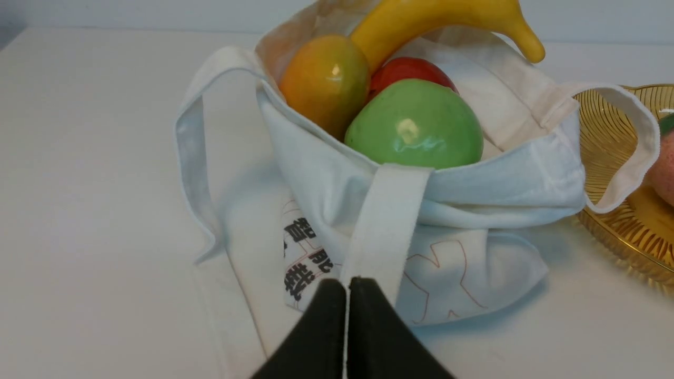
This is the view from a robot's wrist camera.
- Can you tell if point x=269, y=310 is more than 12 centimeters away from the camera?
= Yes.
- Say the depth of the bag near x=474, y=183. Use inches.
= 9
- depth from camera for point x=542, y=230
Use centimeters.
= 33
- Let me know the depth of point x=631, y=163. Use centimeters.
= 29
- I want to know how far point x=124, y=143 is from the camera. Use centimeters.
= 37
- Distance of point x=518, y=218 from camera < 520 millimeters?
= Yes.
